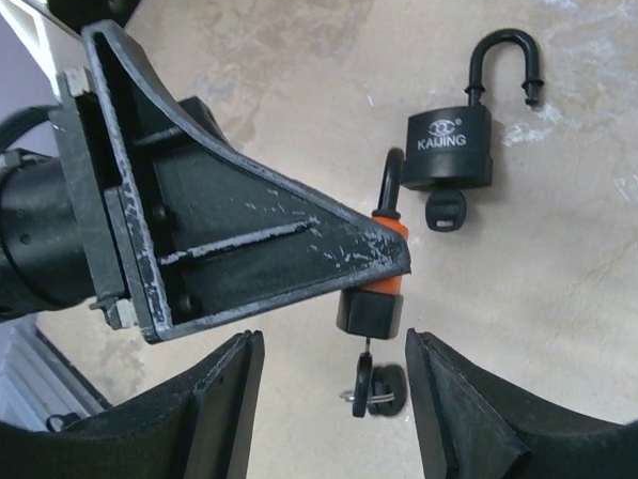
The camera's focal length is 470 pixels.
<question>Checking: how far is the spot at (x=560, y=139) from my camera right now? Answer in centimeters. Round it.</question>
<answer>~27 cm.</answer>
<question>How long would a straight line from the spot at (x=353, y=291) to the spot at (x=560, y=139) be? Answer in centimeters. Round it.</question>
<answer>~19 cm.</answer>
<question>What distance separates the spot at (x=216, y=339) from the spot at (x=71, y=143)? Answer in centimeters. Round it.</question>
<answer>~30 cm.</answer>
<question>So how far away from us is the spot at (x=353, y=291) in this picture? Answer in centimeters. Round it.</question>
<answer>~16 cm.</answer>
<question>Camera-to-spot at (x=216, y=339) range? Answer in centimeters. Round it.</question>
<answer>~43 cm.</answer>
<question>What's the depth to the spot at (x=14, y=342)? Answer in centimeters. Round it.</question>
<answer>~67 cm.</answer>
